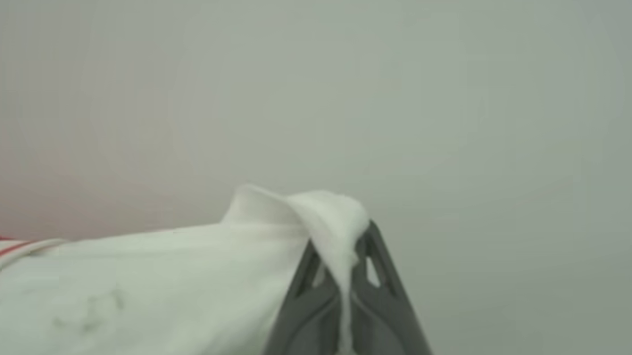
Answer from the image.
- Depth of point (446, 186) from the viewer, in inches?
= 9.2
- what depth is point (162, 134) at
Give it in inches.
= 9.5
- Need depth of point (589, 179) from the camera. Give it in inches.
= 8.8
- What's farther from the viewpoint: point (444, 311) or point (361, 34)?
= point (444, 311)
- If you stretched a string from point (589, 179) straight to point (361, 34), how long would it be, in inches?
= 5.6
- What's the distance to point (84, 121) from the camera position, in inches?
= 9.6
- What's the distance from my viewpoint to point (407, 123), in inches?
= 8.9
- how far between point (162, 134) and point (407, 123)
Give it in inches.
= 5.2
